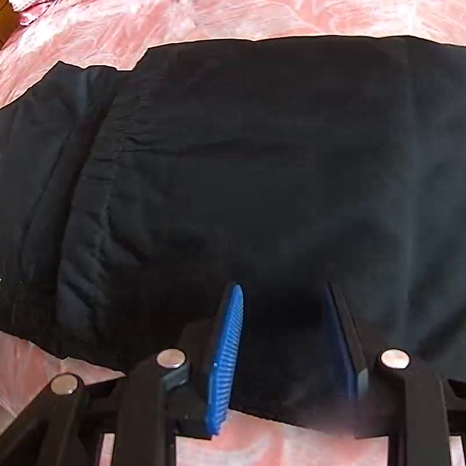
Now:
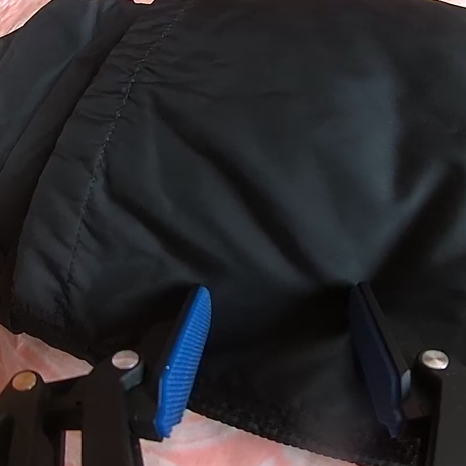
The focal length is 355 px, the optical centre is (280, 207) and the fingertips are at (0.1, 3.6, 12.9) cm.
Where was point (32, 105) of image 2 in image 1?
[45, 170]
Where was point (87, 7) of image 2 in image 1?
[78, 80]
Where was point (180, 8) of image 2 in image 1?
[152, 80]
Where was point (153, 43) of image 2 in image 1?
[134, 114]
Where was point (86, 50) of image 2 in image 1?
[83, 119]
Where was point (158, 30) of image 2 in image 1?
[137, 102]
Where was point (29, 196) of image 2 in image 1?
[59, 245]
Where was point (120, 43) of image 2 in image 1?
[109, 115]
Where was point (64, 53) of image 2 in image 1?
[65, 123]
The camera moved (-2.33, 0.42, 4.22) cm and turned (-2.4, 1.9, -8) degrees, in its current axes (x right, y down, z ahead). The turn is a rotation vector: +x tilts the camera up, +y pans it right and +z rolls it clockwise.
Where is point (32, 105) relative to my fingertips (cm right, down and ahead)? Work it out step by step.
In image 1: (45, 170)
Lens distortion: too large to triangulate
Estimated depth ≈ 18.2 cm
Right of the camera ≈ -16.1 cm
Down from the camera ≈ -6.6 cm
Offset = (right, down, depth) − fingertips = (-16.1, -6.6, 18.2) − (0.1, 3.6, 12.9) = (-16.2, -10.2, 5.3) cm
Is that point where the fingertips would close? no
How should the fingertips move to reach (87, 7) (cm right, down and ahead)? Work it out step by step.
In image 1: (78, 80)
Lens distortion: too large to triangulate
Estimated depth ≈ 20.5 cm
Right of the camera ≈ -14.3 cm
Down from the camera ≈ -14.9 cm
Offset = (right, down, depth) − fingertips = (-14.3, -14.9, 20.5) − (0.1, 3.6, 12.9) = (-14.4, -18.5, 7.6) cm
Is that point where the fingertips would close? no
